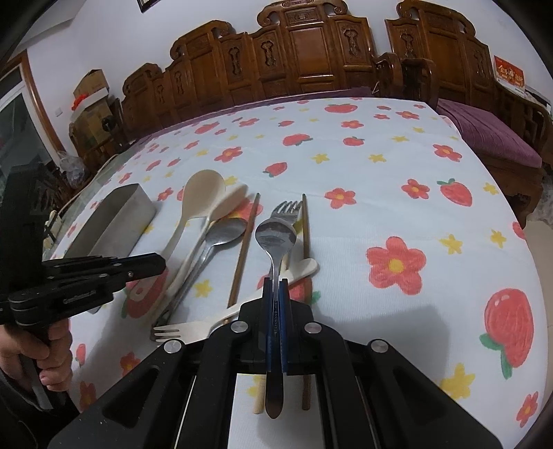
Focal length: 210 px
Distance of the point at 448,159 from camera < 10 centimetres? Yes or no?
No

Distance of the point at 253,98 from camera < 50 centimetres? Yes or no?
No

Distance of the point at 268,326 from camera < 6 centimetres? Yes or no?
No

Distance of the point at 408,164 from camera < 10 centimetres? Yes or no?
No

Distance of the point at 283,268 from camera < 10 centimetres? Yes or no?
No

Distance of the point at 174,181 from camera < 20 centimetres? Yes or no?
No

